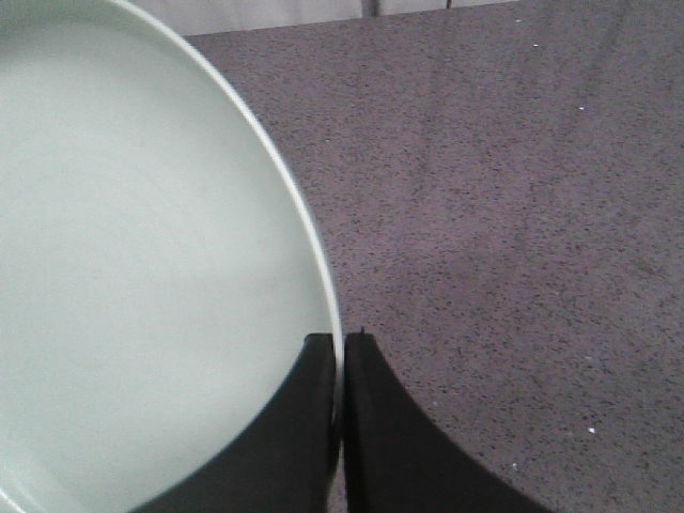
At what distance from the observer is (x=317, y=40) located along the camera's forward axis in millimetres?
613

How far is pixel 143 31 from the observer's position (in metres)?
0.132

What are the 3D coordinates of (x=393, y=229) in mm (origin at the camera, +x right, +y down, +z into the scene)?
(44, -10, 455)

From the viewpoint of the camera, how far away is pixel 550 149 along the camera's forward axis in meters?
0.510

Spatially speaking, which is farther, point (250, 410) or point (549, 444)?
point (549, 444)

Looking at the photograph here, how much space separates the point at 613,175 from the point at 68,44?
471 mm

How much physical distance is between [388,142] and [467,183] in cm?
8.7

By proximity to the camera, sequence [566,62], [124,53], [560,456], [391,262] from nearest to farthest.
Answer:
[124,53], [560,456], [391,262], [566,62]

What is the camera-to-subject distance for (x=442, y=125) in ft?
1.738

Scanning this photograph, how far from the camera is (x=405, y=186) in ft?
1.584

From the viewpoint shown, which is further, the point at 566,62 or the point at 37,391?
the point at 566,62

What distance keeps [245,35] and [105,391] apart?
535 millimetres

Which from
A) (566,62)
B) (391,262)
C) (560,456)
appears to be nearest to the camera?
(560,456)

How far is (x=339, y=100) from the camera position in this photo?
0.553 metres

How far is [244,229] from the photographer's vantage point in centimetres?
14.2

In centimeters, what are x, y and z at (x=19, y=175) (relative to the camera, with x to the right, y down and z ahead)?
(-9.8, -2.0, 16.2)

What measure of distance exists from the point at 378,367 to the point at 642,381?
0.347 meters

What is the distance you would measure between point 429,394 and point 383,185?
19.6cm

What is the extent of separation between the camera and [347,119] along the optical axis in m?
0.537

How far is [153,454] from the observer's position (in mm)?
162

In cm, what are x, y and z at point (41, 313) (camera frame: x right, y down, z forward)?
(-9.6, 2.3, 17.1)

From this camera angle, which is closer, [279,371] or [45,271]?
[279,371]

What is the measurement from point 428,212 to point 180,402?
1.116 feet
